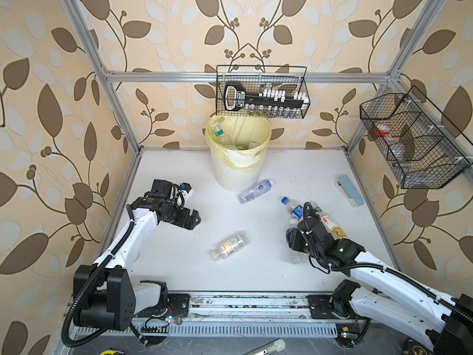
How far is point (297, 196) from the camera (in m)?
1.032
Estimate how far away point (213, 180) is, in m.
1.092
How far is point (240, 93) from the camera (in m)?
0.832
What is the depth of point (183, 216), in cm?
74.5
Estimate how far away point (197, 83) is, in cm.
96.6
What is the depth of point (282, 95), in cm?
83.0
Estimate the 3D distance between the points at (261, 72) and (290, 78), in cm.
12.1
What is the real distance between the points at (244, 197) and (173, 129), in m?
0.509
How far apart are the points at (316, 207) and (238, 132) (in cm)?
48.1
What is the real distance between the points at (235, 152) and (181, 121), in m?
0.451
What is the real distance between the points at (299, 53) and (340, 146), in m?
0.617
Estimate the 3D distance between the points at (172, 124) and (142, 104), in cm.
16.7
